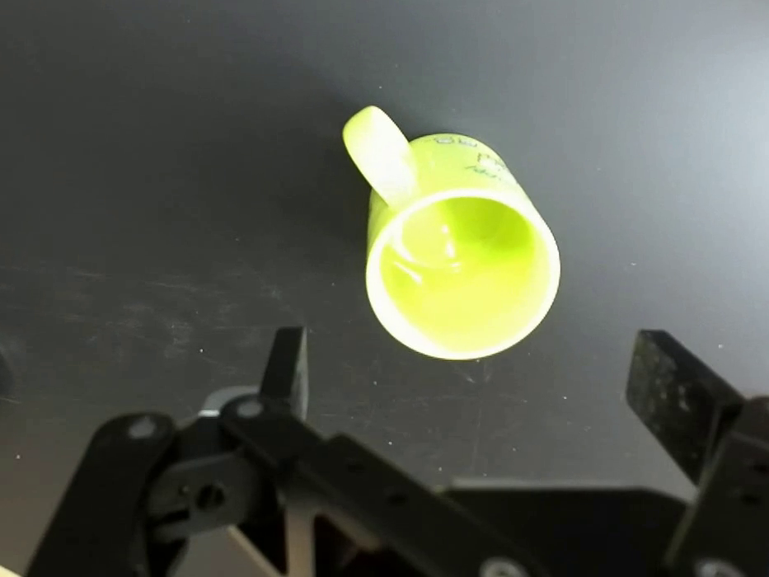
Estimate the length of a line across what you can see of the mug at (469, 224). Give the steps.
True span: about 7.2 cm
Endpoints: (368, 241), (538, 214)
Span in the image = sqrt((538 - 368)^2 + (241 - 214)^2) = 172 px
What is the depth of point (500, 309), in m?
0.295
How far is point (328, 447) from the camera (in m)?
0.096
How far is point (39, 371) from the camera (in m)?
0.422
